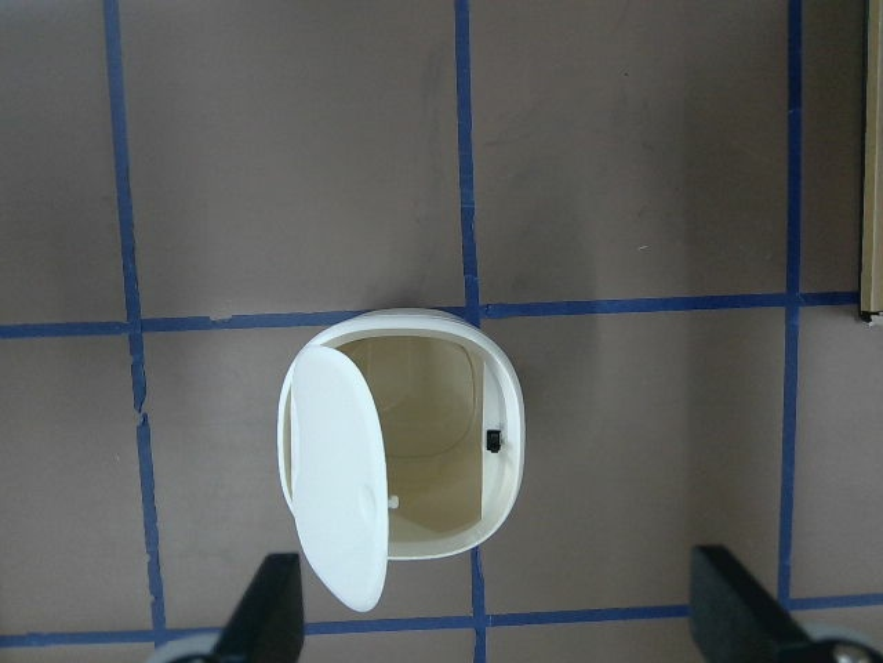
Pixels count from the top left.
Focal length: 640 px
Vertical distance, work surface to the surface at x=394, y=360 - 1.9 cm
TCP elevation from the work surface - 31.5 cm
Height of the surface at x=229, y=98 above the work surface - 0.0 cm
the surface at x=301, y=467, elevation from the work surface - 13.6 cm
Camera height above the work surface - 46.9 cm
